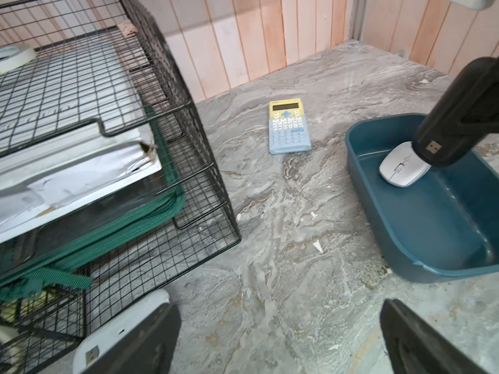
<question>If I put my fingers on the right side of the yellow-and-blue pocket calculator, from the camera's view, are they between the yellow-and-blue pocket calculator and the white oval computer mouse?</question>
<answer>yes</answer>
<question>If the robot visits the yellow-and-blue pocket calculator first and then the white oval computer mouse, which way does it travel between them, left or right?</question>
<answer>right</answer>
